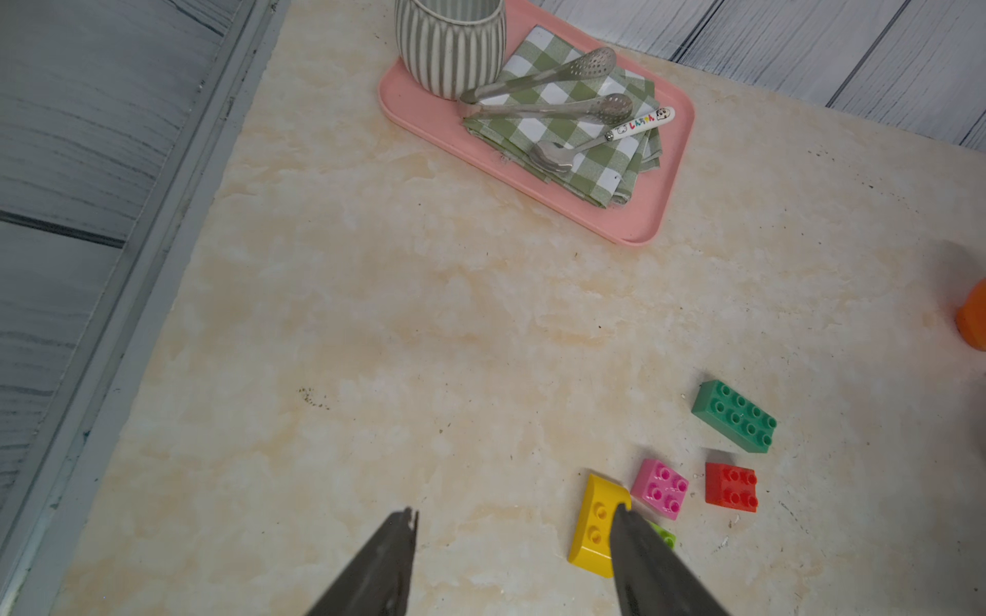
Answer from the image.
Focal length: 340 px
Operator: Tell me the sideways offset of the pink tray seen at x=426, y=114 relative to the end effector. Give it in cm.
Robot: 7.6 cm left, roughly.
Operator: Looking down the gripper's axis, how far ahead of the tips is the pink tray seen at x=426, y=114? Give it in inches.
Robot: About 12.6 in along the axis.
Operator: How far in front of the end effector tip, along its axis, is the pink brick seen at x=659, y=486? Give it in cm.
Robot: Approx. 12.6 cm.
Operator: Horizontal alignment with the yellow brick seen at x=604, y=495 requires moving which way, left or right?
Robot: Right, judging by the image.
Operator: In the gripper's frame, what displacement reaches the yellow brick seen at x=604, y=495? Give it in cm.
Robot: You'd move 7.5 cm right, 13.8 cm down and 11.8 cm forward.
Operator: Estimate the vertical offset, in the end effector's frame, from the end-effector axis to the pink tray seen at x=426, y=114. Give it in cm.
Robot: For the arm to point straight at the pink tray seen at x=426, y=114, its up/down shift in the gripper's frame is 11.0 cm up.
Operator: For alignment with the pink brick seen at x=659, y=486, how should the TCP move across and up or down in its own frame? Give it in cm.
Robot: To line the gripper up with the pink brick seen at x=659, y=486 in its own frame, it should move 12.0 cm right and 13.8 cm down.
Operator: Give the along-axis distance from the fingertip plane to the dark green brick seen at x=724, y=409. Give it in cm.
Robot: I'd say 16.8 cm.
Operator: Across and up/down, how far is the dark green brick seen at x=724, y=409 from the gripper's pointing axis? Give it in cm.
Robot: Shift 18.5 cm right and 10.2 cm down.
